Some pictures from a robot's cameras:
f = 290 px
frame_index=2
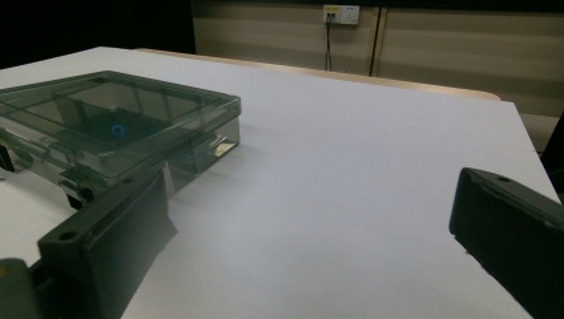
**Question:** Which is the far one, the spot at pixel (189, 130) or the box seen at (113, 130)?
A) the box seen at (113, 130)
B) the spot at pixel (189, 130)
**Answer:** A) the box seen at (113, 130)

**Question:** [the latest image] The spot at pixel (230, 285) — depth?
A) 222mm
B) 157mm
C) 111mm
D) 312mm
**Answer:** B) 157mm

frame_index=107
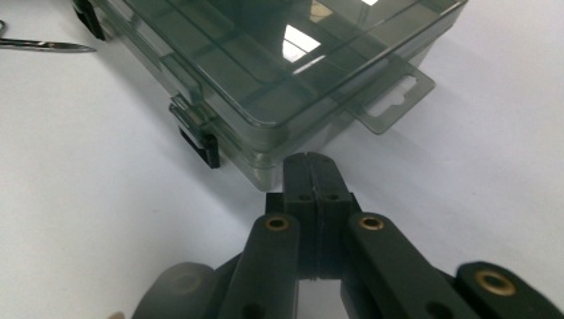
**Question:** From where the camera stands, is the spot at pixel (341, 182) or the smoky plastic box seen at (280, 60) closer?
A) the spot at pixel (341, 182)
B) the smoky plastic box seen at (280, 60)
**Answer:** A) the spot at pixel (341, 182)

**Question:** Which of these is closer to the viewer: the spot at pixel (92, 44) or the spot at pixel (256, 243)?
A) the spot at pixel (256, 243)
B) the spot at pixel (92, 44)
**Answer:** A) the spot at pixel (256, 243)

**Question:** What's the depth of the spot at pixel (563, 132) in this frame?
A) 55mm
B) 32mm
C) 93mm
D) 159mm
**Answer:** D) 159mm

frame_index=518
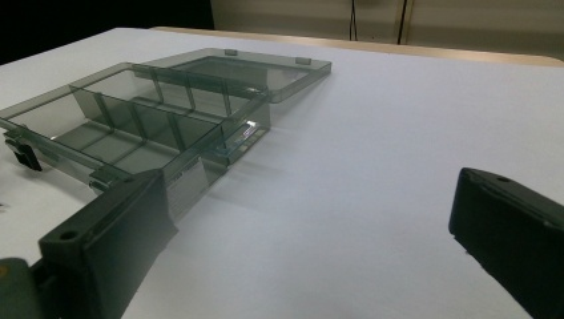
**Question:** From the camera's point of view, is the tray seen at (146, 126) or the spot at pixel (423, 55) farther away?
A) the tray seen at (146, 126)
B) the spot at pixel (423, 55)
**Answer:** B) the spot at pixel (423, 55)

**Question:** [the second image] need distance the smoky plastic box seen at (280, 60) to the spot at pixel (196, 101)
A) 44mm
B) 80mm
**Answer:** B) 80mm

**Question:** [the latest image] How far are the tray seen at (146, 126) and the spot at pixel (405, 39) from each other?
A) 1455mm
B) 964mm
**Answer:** A) 1455mm

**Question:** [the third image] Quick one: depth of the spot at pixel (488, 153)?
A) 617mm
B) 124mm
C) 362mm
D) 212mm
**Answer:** D) 212mm

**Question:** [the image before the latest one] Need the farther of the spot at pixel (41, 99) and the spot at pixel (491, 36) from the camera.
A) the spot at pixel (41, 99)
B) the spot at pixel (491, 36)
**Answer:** B) the spot at pixel (491, 36)

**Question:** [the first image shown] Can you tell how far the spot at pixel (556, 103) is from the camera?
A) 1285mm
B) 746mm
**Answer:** A) 1285mm

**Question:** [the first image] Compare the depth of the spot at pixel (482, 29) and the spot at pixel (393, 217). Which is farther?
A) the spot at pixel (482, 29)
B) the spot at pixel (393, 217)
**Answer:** A) the spot at pixel (482, 29)

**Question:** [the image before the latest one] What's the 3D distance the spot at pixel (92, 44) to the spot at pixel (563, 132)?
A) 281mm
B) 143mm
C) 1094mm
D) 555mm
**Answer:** A) 281mm

